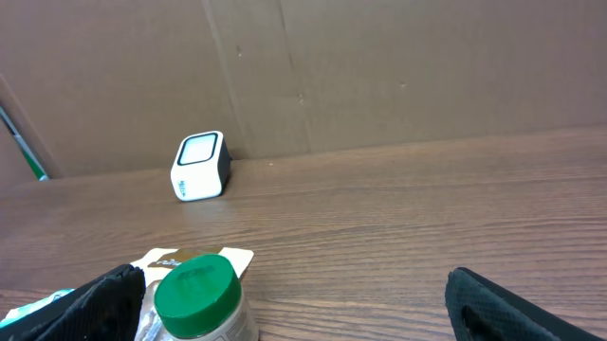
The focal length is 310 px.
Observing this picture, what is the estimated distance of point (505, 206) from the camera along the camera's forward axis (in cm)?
38.5

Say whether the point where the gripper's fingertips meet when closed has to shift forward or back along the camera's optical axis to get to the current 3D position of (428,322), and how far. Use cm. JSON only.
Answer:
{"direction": "forward", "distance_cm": 17.5}

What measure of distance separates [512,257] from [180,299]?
0.32 meters

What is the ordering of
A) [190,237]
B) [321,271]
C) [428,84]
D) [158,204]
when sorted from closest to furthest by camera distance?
[321,271], [190,237], [428,84], [158,204]

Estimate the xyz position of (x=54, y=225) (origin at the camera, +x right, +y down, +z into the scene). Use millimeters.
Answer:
(-484, 111, 598)

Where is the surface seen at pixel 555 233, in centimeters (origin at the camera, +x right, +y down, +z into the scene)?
(27.6, 7.0, 33.0)

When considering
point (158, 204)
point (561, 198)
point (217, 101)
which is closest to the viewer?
point (561, 198)

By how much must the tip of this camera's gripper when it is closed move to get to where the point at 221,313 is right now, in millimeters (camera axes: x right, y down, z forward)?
(-59, 73, 134)

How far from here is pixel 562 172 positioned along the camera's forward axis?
16.69 inches

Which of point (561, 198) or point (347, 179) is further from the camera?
point (347, 179)

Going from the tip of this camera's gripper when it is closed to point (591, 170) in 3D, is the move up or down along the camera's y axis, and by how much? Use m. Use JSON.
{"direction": "up", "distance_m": 0.034}

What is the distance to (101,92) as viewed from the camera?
2.389ft

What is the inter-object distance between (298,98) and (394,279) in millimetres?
410

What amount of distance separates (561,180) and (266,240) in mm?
405

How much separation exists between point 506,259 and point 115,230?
57.8cm

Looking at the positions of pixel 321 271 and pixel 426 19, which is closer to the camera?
pixel 321 271

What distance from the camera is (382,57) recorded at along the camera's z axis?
0.55 m

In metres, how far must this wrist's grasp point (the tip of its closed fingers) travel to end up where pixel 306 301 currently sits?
0.24

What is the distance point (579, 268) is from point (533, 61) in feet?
1.20

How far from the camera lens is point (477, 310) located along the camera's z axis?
0.08m

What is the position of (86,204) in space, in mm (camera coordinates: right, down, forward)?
(-465, 76, 663)

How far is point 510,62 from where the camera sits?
509 millimetres

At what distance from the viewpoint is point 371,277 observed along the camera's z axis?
1.077 ft

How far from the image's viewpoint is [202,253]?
42.5cm

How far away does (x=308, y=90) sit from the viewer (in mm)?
608

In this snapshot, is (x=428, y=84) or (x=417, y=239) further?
(x=428, y=84)

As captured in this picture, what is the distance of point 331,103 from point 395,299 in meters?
0.41
